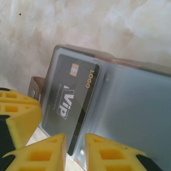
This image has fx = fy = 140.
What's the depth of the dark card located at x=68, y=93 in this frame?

0.131 m

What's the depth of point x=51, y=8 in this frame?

0.173 m

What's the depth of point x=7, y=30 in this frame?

0.247 m

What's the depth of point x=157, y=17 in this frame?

0.102 m

